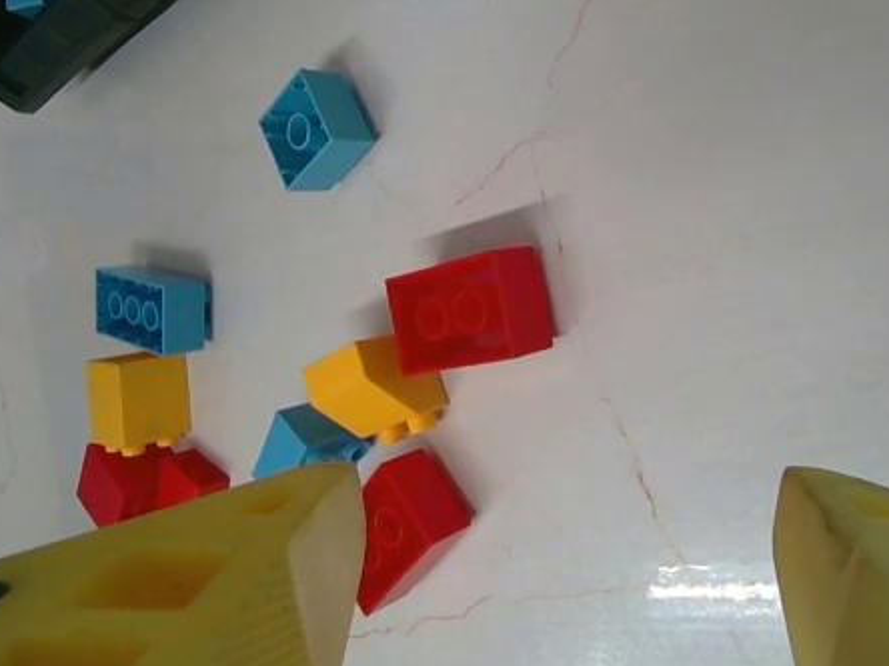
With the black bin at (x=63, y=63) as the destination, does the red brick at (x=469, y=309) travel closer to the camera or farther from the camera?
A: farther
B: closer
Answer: A
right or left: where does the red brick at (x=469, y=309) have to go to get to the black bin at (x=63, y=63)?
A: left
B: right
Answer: A
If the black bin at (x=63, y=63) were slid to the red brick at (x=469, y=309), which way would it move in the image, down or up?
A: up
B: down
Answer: B
